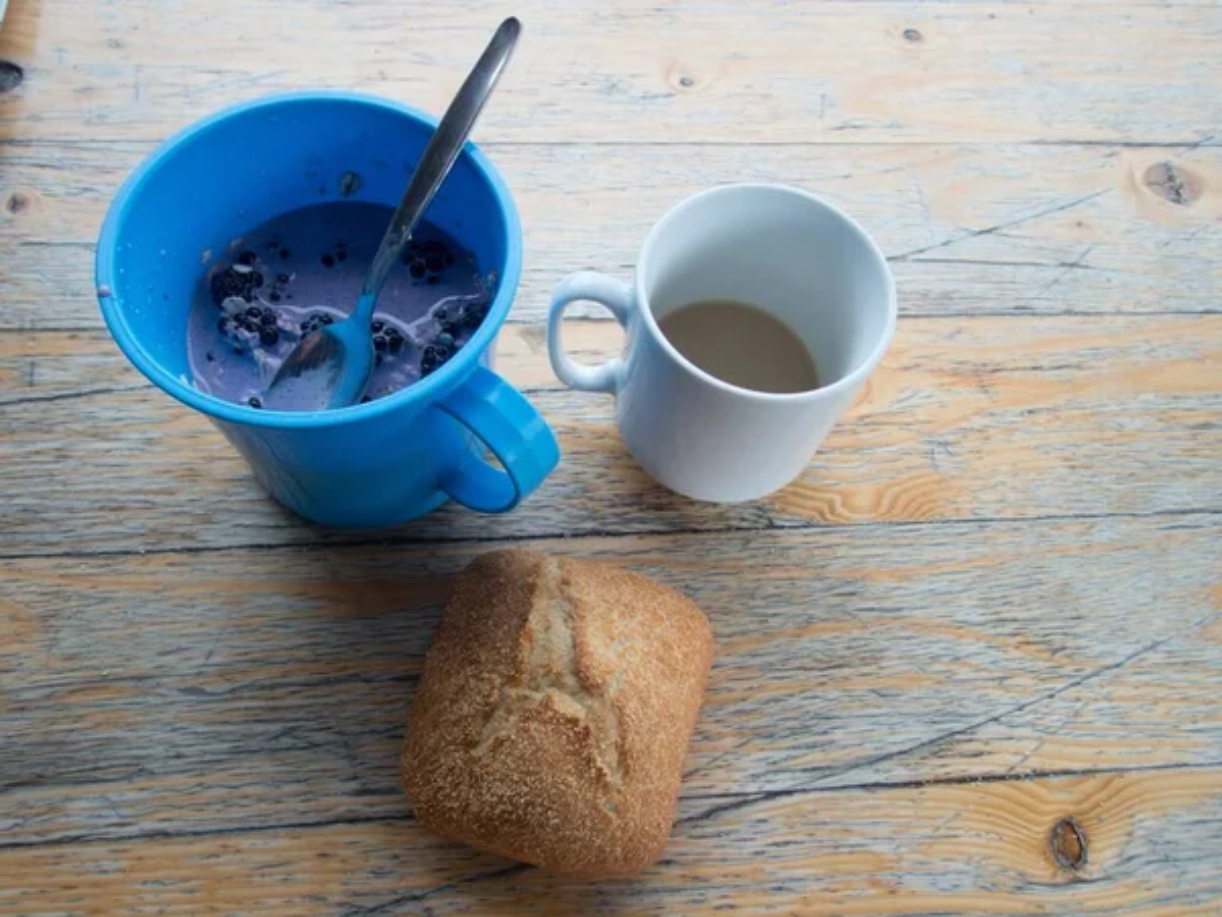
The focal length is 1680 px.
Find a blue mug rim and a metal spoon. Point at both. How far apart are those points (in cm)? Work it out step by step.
Blue mug rim: at (298, 416), depth: about 48.2 cm
Metal spoon: at (353, 339), depth: about 53.4 cm
Gap in the image plane: about 2.7 cm
Depth gap = 53.4 - 48.2 = 5.2 cm
Straight-line distance = sqrt(gap in the image plane^2 + depth gap^2) = sqrt(2.7^2 + 5.2^2) = 5.9 cm
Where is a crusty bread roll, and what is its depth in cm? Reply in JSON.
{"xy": [559, 714], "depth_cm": 52.0}
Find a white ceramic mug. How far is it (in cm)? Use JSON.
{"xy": [752, 272], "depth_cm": 58.8}
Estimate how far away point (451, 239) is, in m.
0.558
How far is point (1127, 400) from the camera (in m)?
0.642
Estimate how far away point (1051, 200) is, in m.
0.685
